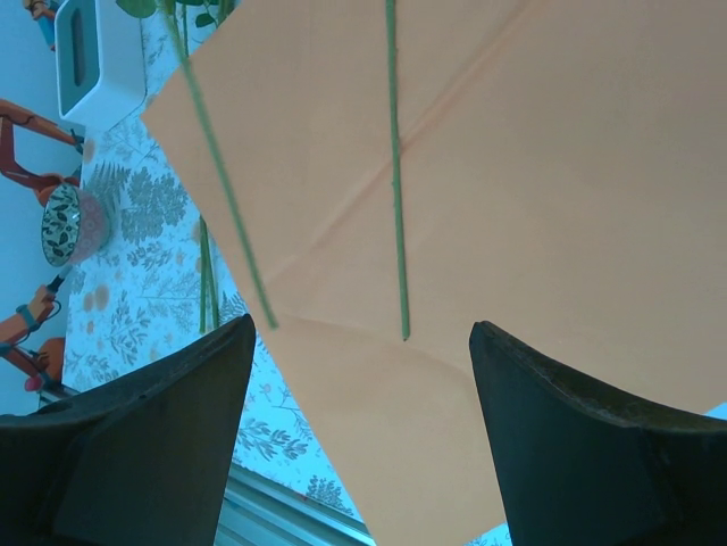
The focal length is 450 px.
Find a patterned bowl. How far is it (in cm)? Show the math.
Pixel: (74, 226)
Opposite edges: (74, 187), (74, 263)
Size in pixels = 263 - 187 = 76 px
True size: about 10.7 cm
Depth = focal length * true size / size in pixels = 450 * 10.7 / 76 = 63.4 cm
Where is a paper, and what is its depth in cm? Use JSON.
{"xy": [563, 159], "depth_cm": 31.1}
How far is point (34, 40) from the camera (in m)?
0.707
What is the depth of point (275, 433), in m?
0.446
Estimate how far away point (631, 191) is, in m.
0.287
